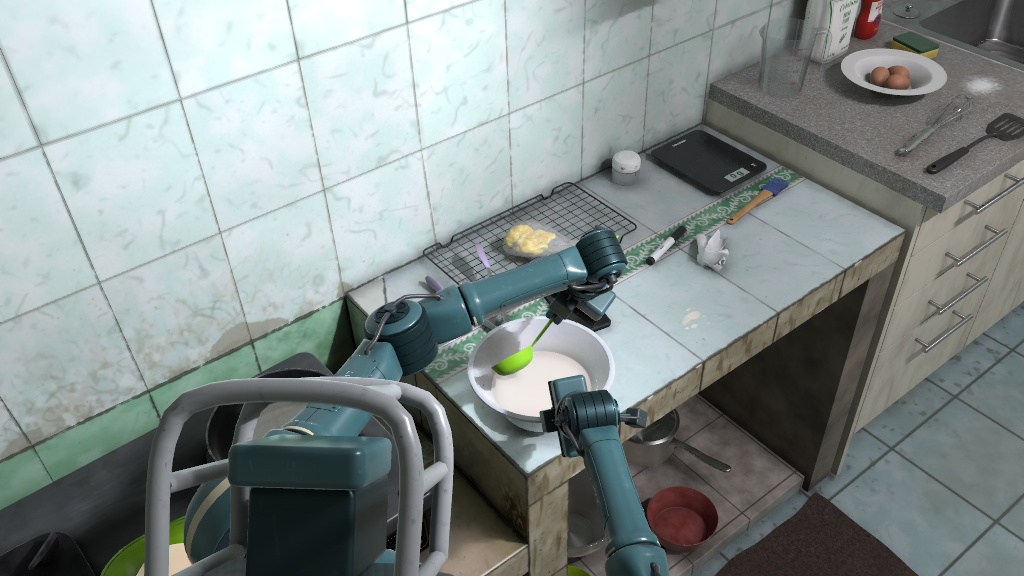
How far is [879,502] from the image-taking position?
2317 mm

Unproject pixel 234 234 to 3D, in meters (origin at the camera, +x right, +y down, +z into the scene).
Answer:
(-0.472, -0.091, 1.542)

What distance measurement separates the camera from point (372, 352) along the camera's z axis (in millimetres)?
1159

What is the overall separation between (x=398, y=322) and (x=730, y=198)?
1.035 meters

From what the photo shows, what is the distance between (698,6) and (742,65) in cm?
27.1

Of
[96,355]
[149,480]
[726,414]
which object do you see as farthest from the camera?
[726,414]

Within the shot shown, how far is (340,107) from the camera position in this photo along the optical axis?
1545 mm

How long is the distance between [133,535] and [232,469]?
0.859 m

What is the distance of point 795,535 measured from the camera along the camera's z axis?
7.351 feet

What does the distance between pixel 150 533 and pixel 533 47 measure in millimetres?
1317

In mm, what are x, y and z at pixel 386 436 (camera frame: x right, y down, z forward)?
(-212, 251, 1529)

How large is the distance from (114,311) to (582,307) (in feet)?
2.500

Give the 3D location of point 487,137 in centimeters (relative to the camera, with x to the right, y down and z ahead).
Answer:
(-4.9, -29.8, 179.4)

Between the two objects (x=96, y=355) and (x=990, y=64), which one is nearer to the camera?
(x=96, y=355)

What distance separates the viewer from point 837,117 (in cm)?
201.4

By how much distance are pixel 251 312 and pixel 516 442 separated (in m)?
0.554

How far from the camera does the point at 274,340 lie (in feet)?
5.636

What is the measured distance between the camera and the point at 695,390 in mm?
1633

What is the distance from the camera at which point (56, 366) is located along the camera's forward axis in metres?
1.459

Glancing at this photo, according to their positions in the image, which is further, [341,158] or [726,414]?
[726,414]

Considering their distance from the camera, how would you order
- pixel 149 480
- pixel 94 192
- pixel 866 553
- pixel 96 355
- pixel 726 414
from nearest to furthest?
pixel 149 480 → pixel 94 192 → pixel 96 355 → pixel 866 553 → pixel 726 414

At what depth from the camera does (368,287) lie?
5.836 feet

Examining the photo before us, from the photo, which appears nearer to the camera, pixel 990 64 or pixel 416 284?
pixel 416 284
